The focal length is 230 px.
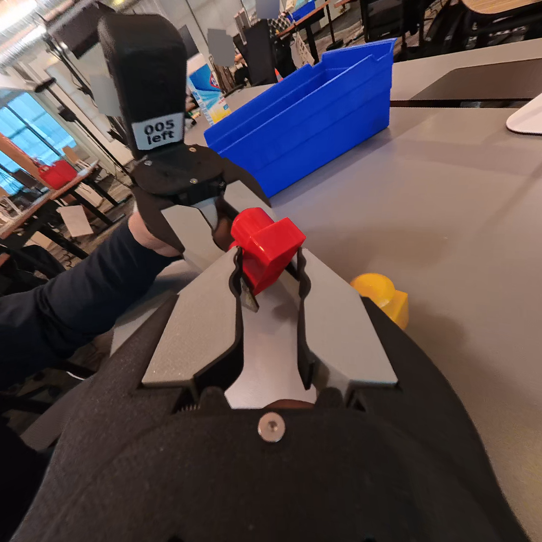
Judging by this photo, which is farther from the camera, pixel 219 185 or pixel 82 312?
pixel 82 312

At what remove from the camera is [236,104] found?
1.12m

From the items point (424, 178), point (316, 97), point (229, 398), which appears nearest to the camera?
point (229, 398)

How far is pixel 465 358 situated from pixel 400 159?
0.844ft

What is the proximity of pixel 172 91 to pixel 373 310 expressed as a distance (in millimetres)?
186

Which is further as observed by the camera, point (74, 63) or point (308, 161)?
point (74, 63)

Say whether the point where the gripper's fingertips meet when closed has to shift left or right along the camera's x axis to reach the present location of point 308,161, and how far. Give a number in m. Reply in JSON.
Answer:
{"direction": "right", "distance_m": 0.060}

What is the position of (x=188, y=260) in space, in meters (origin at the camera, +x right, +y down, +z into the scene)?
(-0.058, -0.008, 0.161)

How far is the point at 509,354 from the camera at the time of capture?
0.444 feet

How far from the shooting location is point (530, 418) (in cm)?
11.7

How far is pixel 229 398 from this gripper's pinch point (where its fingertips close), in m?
0.14

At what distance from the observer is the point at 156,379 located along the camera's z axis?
63 mm

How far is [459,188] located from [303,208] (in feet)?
0.56

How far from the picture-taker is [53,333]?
12.64 inches

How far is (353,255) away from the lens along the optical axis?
0.23m

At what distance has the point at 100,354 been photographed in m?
1.61

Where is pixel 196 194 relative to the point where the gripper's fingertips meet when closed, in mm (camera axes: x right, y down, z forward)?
(-62, -50, 39)

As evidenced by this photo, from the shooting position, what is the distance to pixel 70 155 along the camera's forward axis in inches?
149.17

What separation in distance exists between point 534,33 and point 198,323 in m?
2.54

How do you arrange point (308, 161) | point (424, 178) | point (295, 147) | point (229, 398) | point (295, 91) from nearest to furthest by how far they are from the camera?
point (229, 398) < point (424, 178) < point (295, 147) < point (308, 161) < point (295, 91)

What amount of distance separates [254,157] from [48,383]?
2.24 meters

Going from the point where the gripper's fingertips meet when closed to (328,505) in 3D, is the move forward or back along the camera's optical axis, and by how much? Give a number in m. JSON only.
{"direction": "back", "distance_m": 0.113}

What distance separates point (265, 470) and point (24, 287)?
227.8cm

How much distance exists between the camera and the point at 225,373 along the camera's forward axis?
0.07 m

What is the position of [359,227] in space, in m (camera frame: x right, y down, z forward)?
(0.099, -0.049, 0.253)

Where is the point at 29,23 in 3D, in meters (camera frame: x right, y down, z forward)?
(-3.911, -4.007, 3.687)

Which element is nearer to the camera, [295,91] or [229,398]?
[229,398]
